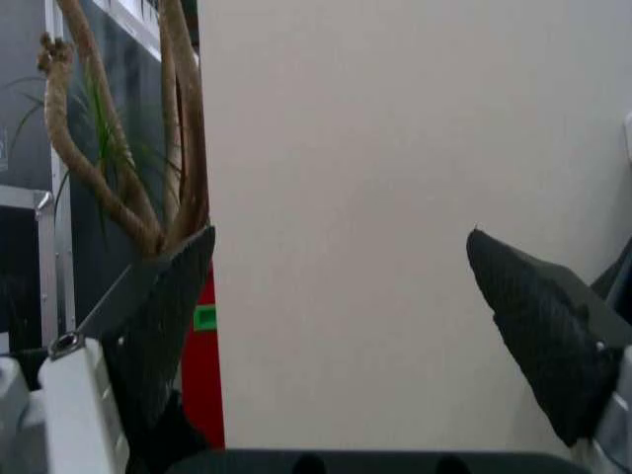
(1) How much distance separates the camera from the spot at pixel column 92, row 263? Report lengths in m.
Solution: I'd estimate 1.022 m.
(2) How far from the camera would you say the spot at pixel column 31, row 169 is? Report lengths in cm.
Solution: Somewhere near 94.1 cm.
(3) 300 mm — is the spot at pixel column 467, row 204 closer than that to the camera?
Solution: No.
